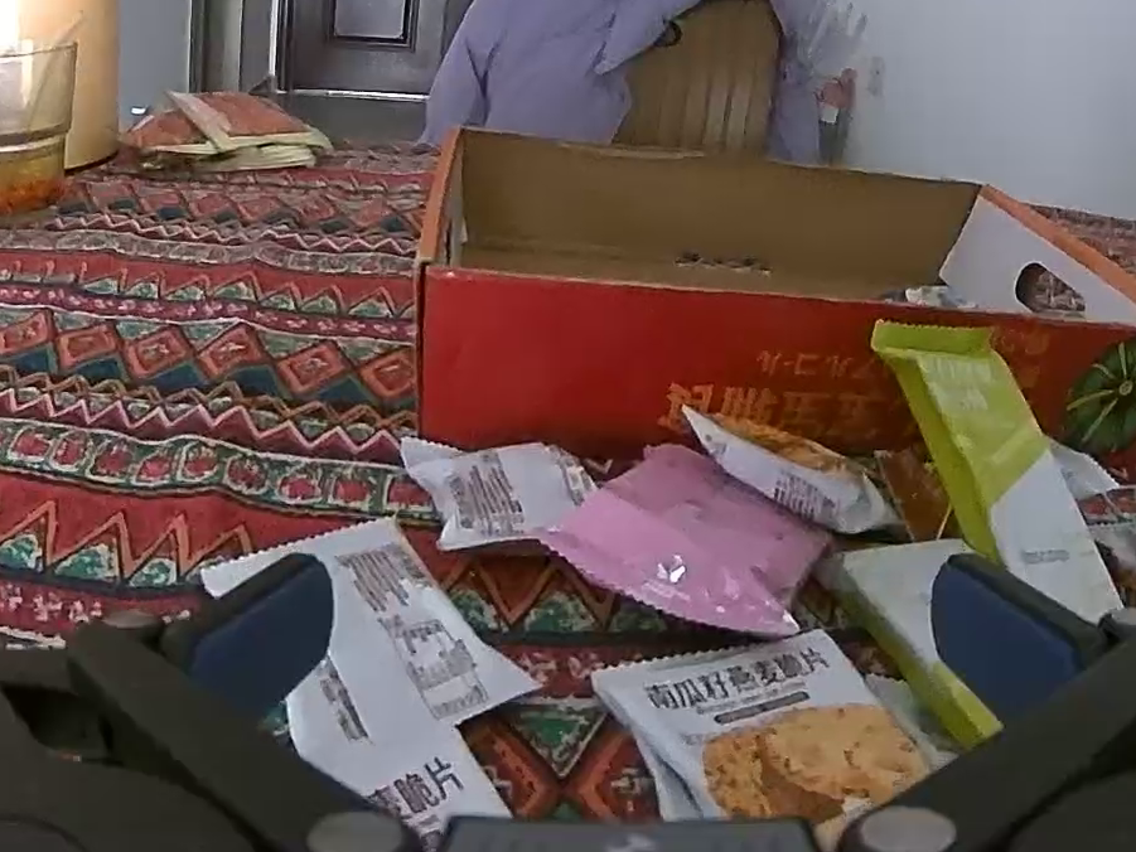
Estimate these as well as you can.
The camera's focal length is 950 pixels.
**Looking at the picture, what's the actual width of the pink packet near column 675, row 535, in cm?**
6.5 centimeters

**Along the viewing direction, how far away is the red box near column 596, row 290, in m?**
0.312 meters

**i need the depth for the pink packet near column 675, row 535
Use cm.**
25.7 centimeters

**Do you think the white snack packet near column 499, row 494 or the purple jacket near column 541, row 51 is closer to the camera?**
The white snack packet

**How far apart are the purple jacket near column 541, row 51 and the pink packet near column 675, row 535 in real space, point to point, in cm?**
112.0 centimeters

